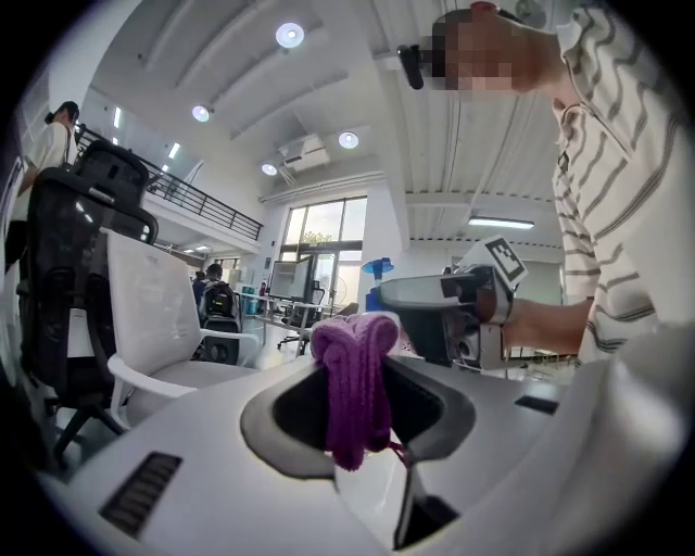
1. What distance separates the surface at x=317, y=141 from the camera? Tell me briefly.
The z-distance from the camera to the surface at x=317, y=141 is 386.6 cm.
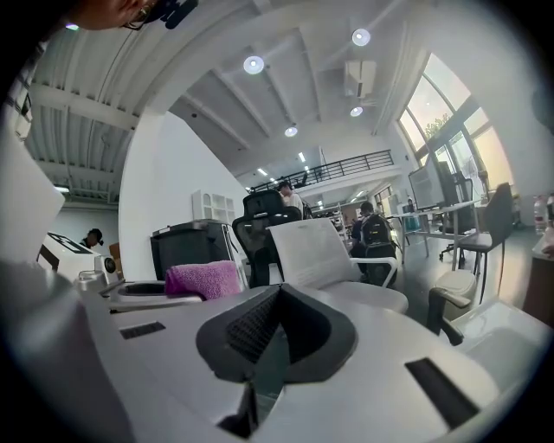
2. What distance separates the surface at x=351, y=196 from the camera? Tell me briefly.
The z-distance from the camera to the surface at x=351, y=196 is 615.1 cm.
